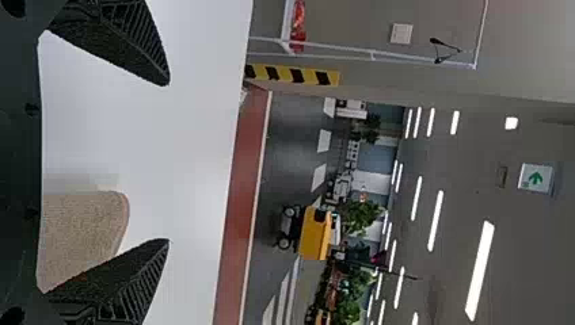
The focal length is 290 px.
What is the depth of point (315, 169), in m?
6.937
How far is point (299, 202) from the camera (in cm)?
575.3
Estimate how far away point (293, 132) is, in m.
4.577
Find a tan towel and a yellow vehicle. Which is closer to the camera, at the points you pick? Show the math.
Tan towel: at (84, 220), depth ~ 27.3 cm
Yellow vehicle: at (316, 226), depth ~ 431.7 cm
Comparison: 27.3 < 431.7
Closer to the camera: tan towel
